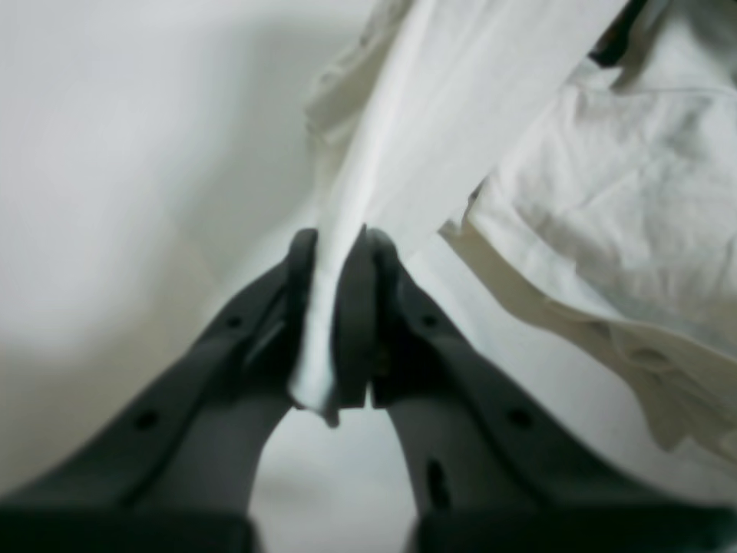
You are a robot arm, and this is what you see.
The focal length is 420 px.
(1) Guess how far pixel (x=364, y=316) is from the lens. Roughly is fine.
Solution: about 9 cm
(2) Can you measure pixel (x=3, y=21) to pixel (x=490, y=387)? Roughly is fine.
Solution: about 38 cm
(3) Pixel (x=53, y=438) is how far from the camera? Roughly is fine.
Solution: about 18 cm
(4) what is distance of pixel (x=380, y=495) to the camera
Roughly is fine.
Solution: about 18 cm
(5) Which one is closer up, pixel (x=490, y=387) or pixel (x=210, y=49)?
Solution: pixel (x=490, y=387)
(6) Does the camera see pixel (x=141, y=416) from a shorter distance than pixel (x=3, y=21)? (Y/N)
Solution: Y
